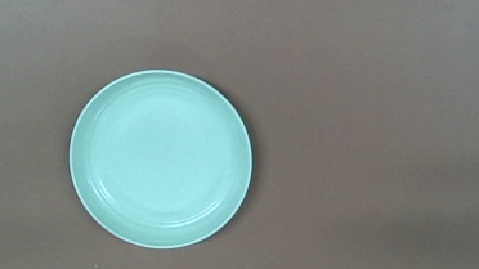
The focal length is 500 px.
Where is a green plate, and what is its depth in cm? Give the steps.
Position in the image: (159, 146)
Endpoints: (70, 158), (251, 158)
Size in the image = 251 - 70 = 181 px
Real size ≈ 19.9 cm
Distance = focal length · real size / size in the image = 500 · 19.9 / 181 = 55.0 cm
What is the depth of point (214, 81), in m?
0.553
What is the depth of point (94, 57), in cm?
55.2
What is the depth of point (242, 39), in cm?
54.5
